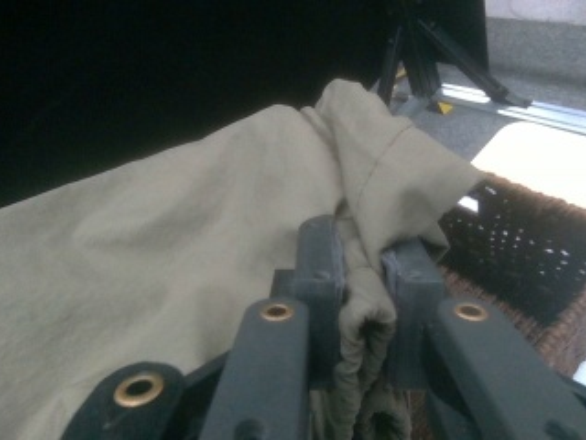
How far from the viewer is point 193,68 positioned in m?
0.972

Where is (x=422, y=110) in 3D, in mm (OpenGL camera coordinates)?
(476, 400, -1435)

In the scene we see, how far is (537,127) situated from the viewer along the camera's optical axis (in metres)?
0.416

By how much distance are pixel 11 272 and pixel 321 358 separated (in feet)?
0.512

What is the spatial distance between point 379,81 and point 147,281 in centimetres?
134.7

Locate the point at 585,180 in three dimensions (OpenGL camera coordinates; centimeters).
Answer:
(27.4, 3.7, -35.5)

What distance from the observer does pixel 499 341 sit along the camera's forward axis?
61mm

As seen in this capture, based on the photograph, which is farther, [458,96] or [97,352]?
[458,96]

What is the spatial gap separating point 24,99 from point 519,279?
90.7 cm

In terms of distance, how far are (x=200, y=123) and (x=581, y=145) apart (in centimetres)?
86.2

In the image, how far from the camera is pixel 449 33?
1.224 meters

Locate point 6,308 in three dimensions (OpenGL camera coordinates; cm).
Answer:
(-11.7, -3.6, -16.9)

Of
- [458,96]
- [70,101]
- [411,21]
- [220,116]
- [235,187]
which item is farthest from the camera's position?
[458,96]

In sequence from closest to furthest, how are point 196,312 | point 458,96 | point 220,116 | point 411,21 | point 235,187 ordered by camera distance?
1. point 196,312
2. point 235,187
3. point 220,116
4. point 411,21
5. point 458,96

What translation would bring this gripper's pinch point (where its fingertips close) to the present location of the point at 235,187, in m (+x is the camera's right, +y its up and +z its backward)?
(-0.039, 0.020, -0.058)

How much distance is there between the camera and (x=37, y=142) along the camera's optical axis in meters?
0.841

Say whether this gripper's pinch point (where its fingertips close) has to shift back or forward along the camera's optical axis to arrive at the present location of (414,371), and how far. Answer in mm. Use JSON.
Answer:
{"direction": "back", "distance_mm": 33}

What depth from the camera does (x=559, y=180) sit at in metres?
0.367

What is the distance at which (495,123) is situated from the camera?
4.118ft

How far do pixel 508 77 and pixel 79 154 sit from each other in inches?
53.54

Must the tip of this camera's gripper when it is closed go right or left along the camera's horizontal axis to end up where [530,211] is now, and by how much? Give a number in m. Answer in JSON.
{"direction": "right", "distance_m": 0.124}

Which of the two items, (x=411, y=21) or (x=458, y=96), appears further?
(x=458, y=96)

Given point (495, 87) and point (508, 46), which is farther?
point (508, 46)

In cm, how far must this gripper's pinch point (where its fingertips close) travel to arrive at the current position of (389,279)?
3.2

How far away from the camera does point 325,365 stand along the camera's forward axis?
0.253 feet

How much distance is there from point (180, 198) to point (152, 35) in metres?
0.859

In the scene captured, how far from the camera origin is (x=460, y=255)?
33.1 cm
